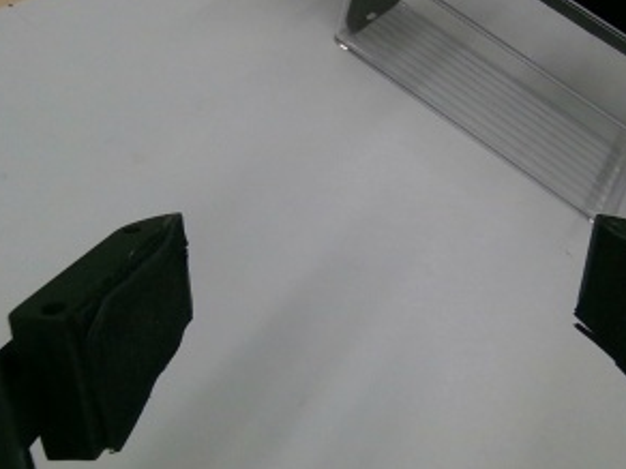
Seen from the camera, the spot at pixel column 284, row 238 lies at a depth of 26.4 centimeters.
As the crow flies, the spot at pixel column 33, row 5 to the spot at pixel column 146, row 28 is 6.9 centimeters.
The range from the camera to the spot at pixel column 146, row 28 is 32.8 centimeters.
The distance from the camera to the spot at pixel column 33, row 5 is 31.9 centimeters.
Straight-line distance, the spot at pixel column 365, row 377 to the spot at pixel column 249, row 215: 11.0 centimeters.
The distance between the camera and the spot at pixel column 365, row 377 comes out to 23.2 centimeters.
The range from the camera to the spot at pixel column 58, row 452 is 7.1 centimeters.
Depth-wise, of the spot at pixel column 459, row 461 and the spot at pixel column 249, row 215, the nearer is the spot at pixel column 459, row 461.
